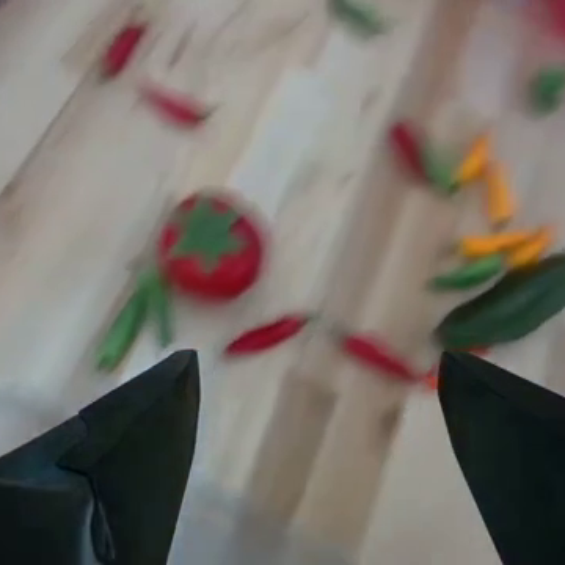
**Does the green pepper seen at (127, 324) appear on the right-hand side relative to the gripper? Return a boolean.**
false

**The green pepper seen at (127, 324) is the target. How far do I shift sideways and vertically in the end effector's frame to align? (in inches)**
Go 4.0 inches left and 2.9 inches down.

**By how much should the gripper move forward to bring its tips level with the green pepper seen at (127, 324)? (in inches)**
It's 7.7 inches.

